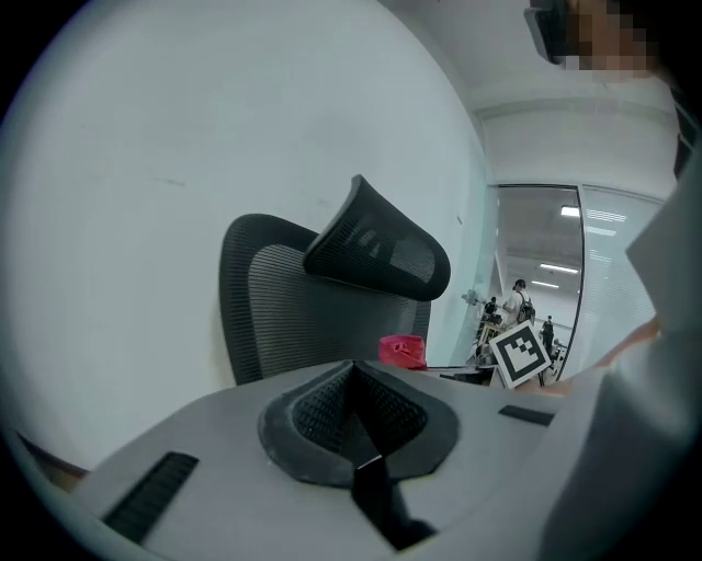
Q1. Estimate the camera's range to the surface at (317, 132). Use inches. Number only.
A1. 11.4

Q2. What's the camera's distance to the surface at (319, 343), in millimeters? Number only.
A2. 253

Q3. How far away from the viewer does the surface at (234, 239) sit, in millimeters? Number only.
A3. 166

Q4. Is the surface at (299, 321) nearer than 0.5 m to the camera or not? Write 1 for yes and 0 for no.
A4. 1

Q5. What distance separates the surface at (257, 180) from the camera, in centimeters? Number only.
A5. 24.6

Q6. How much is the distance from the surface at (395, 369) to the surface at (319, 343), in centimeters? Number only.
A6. 18.3

